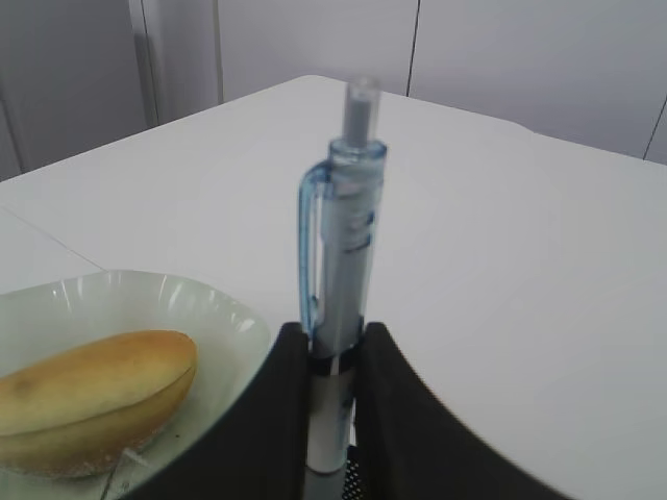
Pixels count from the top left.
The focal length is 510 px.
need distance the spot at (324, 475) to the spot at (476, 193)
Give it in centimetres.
53.6 centimetres

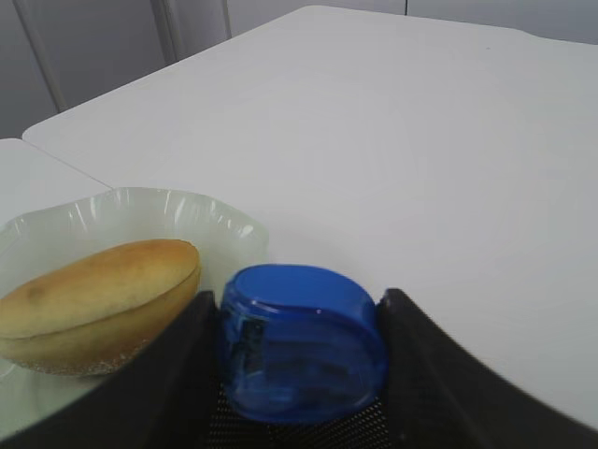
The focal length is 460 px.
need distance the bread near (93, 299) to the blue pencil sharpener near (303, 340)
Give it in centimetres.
19.1 centimetres

